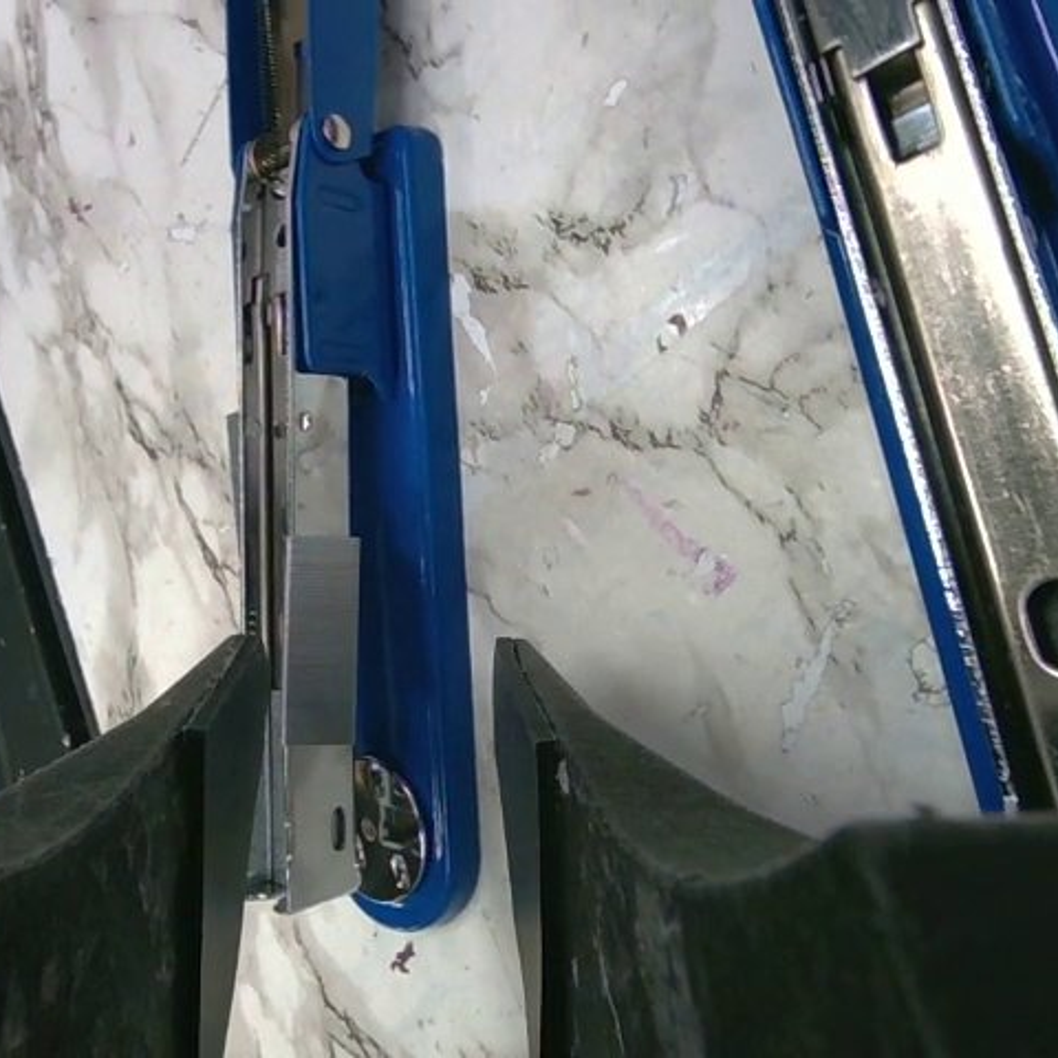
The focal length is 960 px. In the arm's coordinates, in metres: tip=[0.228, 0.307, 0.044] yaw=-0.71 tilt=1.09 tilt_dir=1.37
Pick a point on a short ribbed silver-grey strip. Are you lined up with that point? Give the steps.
Short ribbed silver-grey strip: at (320, 618)
Where the gripper would land, going straight down: (509, 639)
Error right in the image ≈ -0.018 m
Error up in the image ≈ 0.004 m
Image right, in the arm's axes = (cos(yaw), sin(yaw)) = (cos(-0.71), sin(-0.71)) = (0.758, -0.652)
Image up, in the arm's axes = (-sin(yaw), cos(yaw)) = (0.652, 0.758)
Move = error right * image right + error up * image up = -0.018 * (0.758, -0.652) + 0.004 * (0.652, 0.758) = (-0.011, 0.015) m
New position = tip + move = (0.228, 0.307) + (-0.011, 0.015) = (0.217, 0.322) m
Distance to move = sqrt((-0.011)^2 + 0.015^2) = 0.019 m
Lined up (within 0.02 m)? 0.019 < 0.02, so yes
